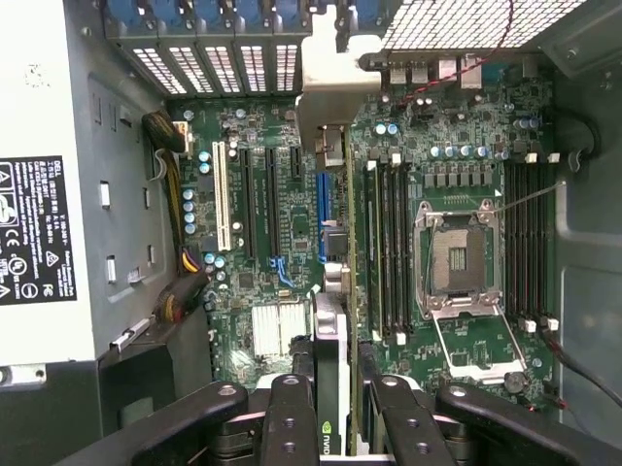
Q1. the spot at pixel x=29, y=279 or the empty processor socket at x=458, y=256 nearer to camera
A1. The spot at pixel x=29, y=279.

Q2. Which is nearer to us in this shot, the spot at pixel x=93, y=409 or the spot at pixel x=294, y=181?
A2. The spot at pixel x=93, y=409.

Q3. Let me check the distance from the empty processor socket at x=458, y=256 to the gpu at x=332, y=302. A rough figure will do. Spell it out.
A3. Twenty-two centimetres.

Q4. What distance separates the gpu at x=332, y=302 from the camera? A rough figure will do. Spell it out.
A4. Fifteen centimetres.

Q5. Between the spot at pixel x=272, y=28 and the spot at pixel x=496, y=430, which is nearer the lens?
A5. The spot at pixel x=496, y=430.

